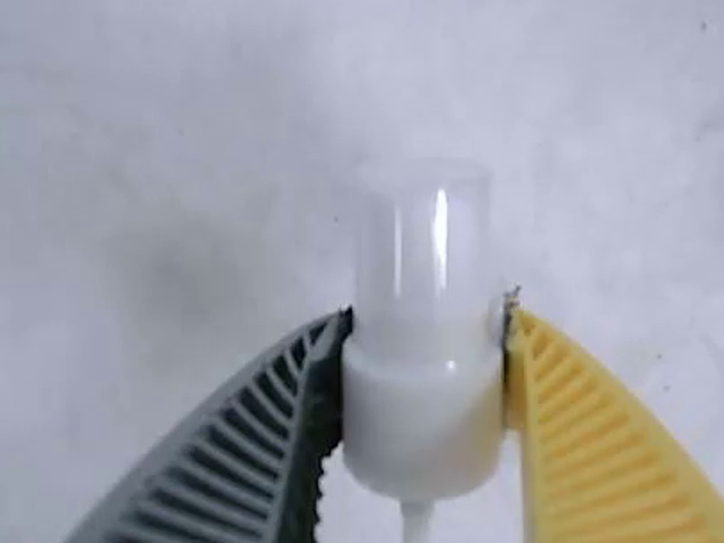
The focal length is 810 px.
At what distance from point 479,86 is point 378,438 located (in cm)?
6.9

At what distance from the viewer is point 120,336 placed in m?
0.154

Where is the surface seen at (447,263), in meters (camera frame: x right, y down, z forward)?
(0.012, -0.001, 0.114)

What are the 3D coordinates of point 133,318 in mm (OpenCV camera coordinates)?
(-41, 8, 154)

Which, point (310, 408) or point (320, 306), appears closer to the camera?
point (310, 408)

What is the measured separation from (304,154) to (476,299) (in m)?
0.050

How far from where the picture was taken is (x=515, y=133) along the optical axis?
14.8cm

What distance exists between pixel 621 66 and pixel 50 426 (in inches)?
4.88

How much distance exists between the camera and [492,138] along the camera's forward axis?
14.8 centimetres

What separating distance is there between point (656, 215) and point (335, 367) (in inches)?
2.74

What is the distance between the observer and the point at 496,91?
14.7 centimetres

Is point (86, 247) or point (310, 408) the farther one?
point (86, 247)

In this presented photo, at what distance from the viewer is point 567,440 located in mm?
100

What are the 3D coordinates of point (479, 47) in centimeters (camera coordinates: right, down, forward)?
(2.2, -4.2, 14.7)

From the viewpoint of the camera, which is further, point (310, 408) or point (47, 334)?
point (47, 334)

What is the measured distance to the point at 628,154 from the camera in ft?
0.481

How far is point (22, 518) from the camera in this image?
0.157 meters

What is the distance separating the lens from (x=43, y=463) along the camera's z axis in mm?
156

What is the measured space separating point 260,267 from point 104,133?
0.037 m

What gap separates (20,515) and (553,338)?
103mm

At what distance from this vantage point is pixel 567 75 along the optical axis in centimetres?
14.6
